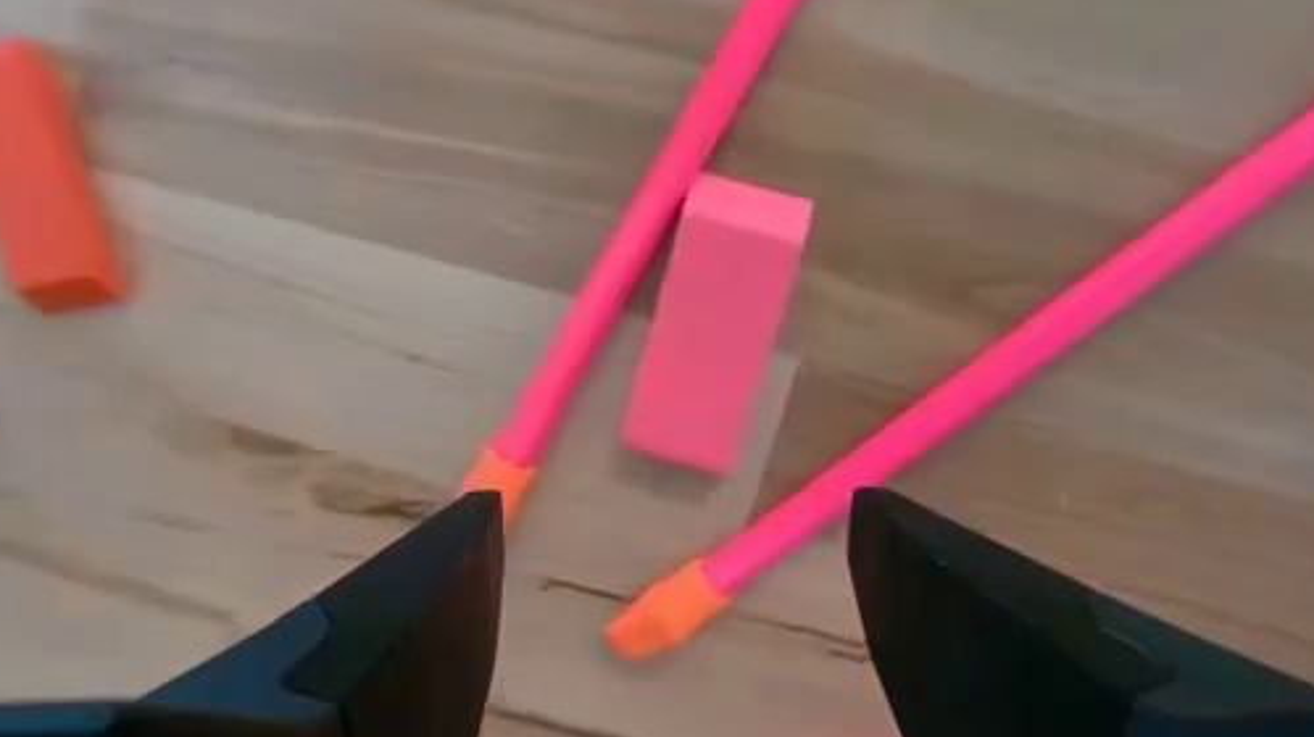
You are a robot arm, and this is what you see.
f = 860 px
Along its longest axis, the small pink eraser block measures 5 cm.
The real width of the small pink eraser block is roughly 2 cm.
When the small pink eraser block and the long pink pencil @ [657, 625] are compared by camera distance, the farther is the long pink pencil.
